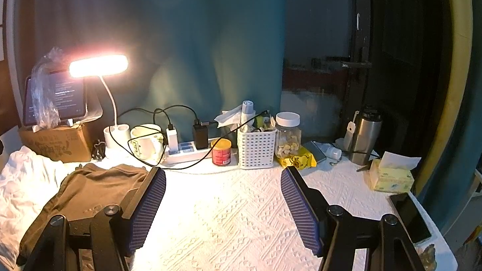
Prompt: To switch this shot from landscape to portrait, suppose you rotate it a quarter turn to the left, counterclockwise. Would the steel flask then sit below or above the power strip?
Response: Above.

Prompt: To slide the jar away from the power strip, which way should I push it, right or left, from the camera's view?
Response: Right.

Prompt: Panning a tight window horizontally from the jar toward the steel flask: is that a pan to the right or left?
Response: Right.

